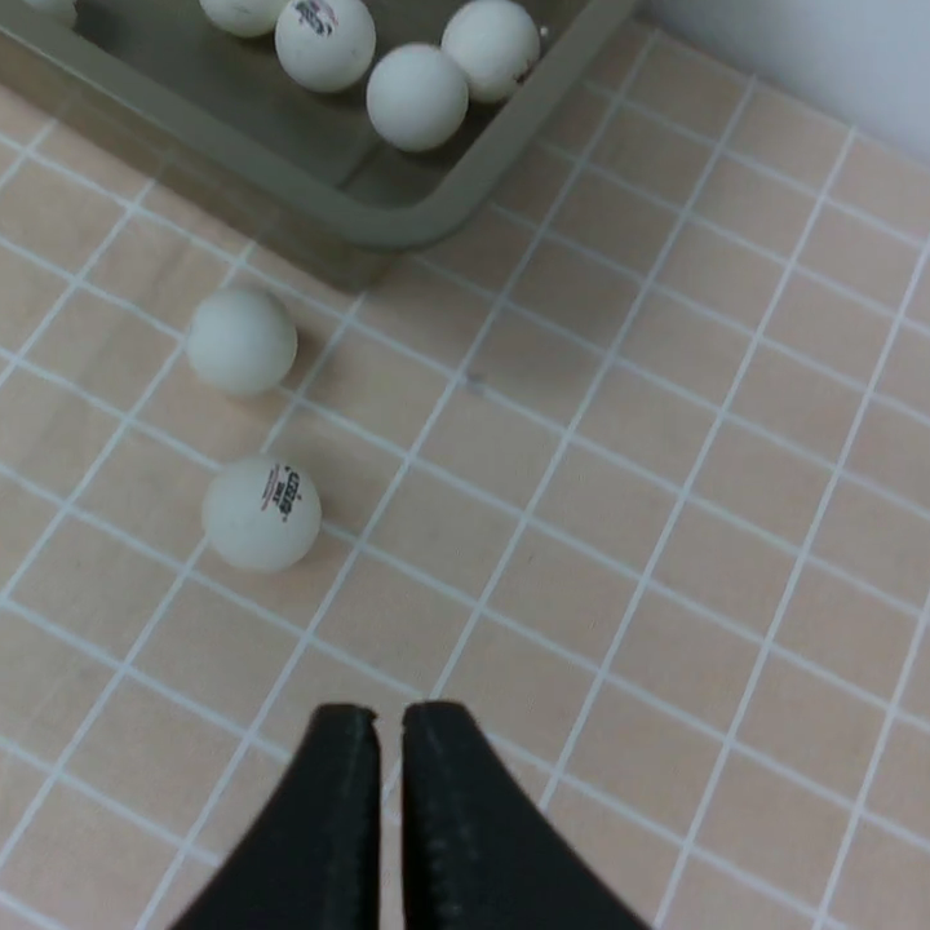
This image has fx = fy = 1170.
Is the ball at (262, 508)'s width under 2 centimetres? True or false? False
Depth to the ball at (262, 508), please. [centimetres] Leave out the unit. 38.9
